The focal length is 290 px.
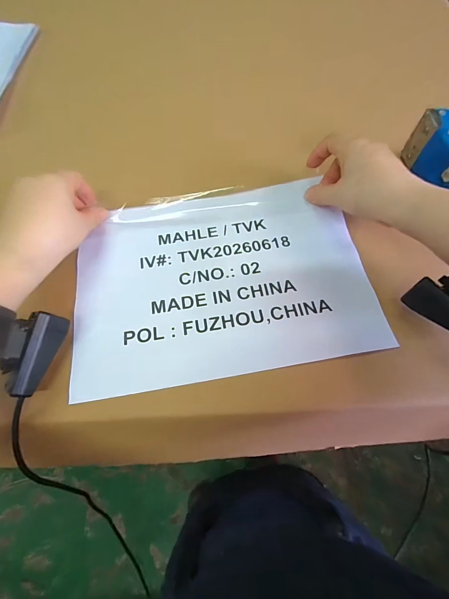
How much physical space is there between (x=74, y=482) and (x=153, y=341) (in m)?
1.179

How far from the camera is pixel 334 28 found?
2.052 ft

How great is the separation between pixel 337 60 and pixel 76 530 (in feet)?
5.227

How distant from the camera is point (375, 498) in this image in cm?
115.0

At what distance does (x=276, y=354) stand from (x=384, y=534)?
4.321 ft

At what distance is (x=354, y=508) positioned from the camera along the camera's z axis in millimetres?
1161

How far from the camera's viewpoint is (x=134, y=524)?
44.39 inches

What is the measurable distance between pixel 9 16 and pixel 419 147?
2.545ft

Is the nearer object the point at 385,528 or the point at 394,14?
the point at 394,14

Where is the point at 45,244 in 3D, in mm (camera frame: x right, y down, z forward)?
(-148, -46, 242)

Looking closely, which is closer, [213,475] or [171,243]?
[171,243]

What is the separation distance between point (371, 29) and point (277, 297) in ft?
2.179

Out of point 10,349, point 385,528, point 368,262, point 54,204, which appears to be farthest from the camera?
point 385,528

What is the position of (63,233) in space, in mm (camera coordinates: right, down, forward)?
(-143, -59, 259)

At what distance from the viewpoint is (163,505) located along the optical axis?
3.965 ft

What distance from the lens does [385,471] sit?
1151 millimetres

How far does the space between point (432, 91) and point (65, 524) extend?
158.6 centimetres

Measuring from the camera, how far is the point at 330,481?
114.8cm

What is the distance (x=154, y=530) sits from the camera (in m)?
1.153

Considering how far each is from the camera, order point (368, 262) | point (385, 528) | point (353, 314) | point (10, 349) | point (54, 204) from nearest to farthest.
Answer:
point (10, 349)
point (54, 204)
point (353, 314)
point (368, 262)
point (385, 528)

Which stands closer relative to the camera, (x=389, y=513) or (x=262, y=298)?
(x=262, y=298)

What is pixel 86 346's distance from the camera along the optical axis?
27.4 centimetres

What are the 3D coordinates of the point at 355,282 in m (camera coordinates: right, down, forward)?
(0.133, -0.017, 0.295)
